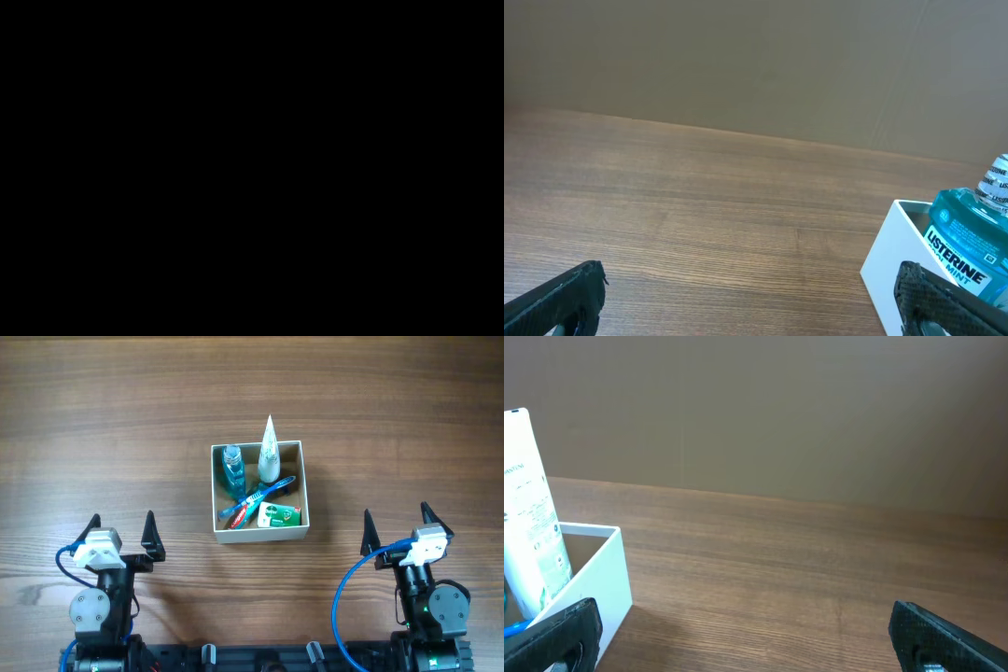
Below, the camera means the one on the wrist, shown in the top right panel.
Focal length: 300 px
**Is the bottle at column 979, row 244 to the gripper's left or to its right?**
Right.

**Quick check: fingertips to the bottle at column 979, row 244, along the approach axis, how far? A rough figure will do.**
~0.10 m.

